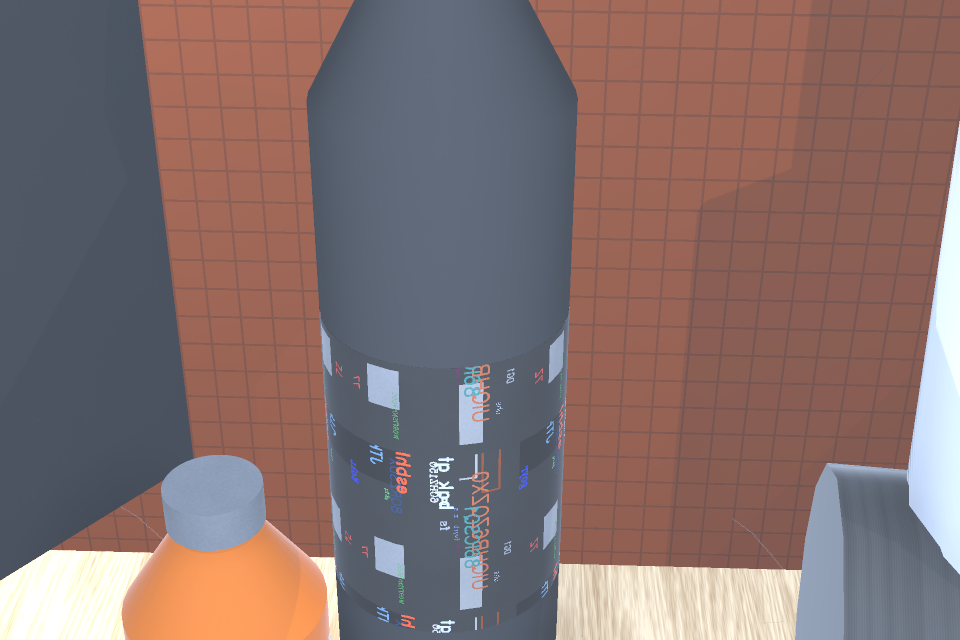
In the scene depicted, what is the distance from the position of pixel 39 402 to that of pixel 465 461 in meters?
0.141

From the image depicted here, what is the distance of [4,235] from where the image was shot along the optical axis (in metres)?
0.412

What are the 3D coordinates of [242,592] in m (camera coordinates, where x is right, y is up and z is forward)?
(-0.070, -0.081, 0.426)

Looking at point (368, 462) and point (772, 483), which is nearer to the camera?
point (368, 462)

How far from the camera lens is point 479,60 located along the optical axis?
1.413 feet

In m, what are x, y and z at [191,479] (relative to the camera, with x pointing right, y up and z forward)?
(-0.086, -0.048, 0.430)

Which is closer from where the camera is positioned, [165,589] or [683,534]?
[165,589]

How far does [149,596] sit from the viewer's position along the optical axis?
0.433 meters

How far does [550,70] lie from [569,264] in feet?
0.233

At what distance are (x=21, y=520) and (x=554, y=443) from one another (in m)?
0.183

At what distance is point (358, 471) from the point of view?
0.505 m

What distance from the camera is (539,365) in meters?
0.486

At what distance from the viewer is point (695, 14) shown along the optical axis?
0.577m

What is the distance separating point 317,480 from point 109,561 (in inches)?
4.63

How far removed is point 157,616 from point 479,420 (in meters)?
0.123

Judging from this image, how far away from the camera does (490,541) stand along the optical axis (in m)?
0.510

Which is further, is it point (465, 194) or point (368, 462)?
point (368, 462)

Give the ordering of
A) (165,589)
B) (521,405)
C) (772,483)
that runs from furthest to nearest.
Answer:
(772,483) > (521,405) > (165,589)

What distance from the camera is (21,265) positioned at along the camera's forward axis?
42.1cm

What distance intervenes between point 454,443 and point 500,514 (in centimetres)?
3.8

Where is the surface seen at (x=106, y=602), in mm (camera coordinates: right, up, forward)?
(-156, -118, 600)

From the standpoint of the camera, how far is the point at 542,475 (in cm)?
51.3

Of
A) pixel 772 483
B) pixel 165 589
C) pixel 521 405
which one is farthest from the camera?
pixel 772 483
